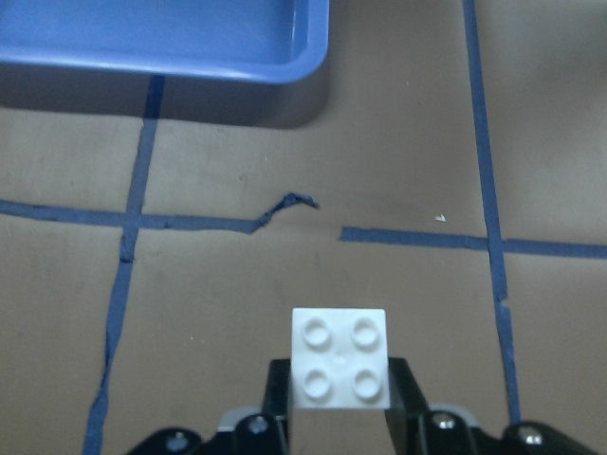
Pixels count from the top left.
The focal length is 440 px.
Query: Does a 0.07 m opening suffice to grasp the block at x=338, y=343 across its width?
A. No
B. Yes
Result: B
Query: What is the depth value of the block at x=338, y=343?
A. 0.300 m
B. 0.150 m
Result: B
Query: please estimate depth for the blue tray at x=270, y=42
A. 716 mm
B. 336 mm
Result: B
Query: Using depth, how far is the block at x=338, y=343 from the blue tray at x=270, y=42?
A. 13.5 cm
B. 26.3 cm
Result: B
